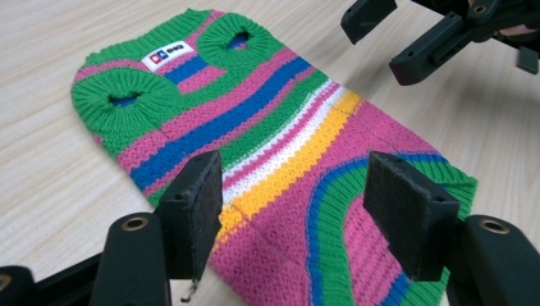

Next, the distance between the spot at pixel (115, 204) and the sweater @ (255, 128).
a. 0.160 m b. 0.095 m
b. 0.095 m
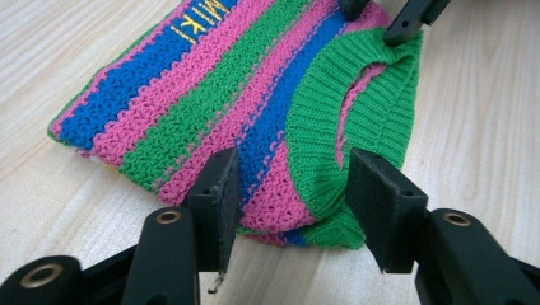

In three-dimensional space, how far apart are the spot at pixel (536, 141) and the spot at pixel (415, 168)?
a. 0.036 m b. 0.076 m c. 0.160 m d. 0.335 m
b. 0.076 m
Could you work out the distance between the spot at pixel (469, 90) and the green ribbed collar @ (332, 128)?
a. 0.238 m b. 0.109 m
b. 0.109 m
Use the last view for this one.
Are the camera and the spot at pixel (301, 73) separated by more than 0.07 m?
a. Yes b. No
a. Yes
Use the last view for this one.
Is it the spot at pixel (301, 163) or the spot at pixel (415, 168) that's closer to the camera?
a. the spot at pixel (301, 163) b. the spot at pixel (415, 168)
a. the spot at pixel (301, 163)
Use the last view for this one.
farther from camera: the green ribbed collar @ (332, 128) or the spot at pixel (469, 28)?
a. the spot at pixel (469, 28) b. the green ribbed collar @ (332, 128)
a. the spot at pixel (469, 28)
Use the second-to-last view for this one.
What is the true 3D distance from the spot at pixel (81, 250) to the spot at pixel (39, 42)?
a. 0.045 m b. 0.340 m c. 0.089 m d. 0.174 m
d. 0.174 m
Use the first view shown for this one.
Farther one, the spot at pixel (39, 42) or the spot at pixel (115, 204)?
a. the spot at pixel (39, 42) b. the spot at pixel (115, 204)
a. the spot at pixel (39, 42)
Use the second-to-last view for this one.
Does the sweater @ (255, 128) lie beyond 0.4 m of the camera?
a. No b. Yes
a. No
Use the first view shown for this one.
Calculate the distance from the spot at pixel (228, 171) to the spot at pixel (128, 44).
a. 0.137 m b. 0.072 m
a. 0.137 m
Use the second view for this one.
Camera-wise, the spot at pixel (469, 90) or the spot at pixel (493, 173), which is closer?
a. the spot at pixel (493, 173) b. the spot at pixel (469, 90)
a. the spot at pixel (493, 173)
